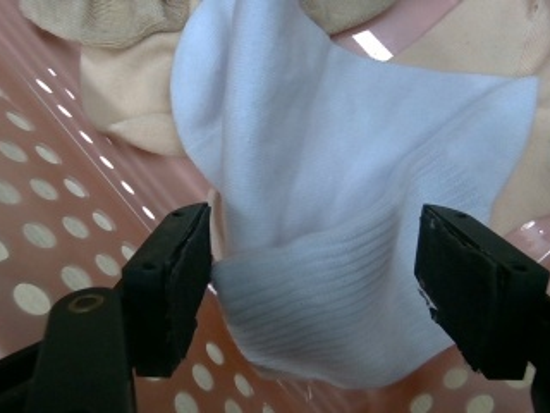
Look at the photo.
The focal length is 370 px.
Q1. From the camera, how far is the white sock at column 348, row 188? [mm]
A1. roughly 134 mm

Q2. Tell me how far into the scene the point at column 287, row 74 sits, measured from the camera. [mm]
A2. roughly 111 mm

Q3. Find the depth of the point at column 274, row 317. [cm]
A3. roughly 9 cm

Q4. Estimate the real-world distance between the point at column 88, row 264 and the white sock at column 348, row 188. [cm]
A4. roughly 9 cm

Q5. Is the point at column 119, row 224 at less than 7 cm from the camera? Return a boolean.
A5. false

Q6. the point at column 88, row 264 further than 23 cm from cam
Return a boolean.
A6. false

